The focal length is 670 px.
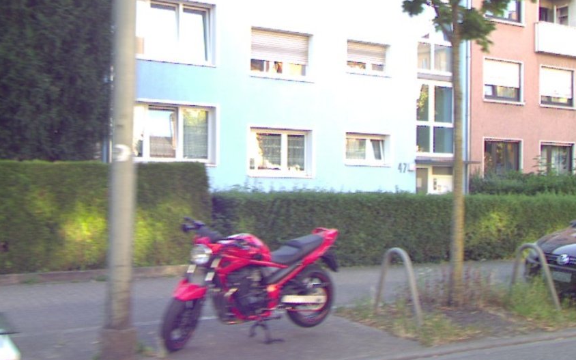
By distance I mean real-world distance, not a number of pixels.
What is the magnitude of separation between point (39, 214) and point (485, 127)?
61.9 feet

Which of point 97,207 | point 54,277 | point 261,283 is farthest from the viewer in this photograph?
point 97,207

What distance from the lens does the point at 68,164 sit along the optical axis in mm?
9768

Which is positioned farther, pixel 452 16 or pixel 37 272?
pixel 37 272

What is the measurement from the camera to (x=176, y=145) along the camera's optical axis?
60.4 feet

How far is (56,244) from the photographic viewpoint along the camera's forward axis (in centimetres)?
963

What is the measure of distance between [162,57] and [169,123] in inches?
69.5

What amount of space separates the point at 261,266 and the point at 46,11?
21.9 ft

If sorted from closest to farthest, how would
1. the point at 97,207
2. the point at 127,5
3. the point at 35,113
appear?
the point at 127,5 → the point at 97,207 → the point at 35,113

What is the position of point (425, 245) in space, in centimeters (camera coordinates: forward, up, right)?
(1362, -123, 264)

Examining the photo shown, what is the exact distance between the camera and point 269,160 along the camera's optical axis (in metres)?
20.2

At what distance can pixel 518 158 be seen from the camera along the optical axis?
2599 cm

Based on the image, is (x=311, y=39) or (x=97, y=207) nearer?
(x=97, y=207)

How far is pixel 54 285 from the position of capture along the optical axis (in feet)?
28.6

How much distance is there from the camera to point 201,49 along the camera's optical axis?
19.1 meters

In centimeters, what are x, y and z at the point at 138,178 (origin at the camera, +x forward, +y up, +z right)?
(1027, 2, -235)

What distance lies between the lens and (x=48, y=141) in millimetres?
11313

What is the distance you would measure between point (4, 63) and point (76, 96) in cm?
158

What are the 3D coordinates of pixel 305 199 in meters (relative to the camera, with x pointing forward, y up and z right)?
(11.67, -0.31, 0.26)

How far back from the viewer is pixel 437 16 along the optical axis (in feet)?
28.4

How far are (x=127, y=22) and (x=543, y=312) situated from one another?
5.80 meters

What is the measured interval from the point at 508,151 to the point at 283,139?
10923 mm

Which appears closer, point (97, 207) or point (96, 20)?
point (97, 207)
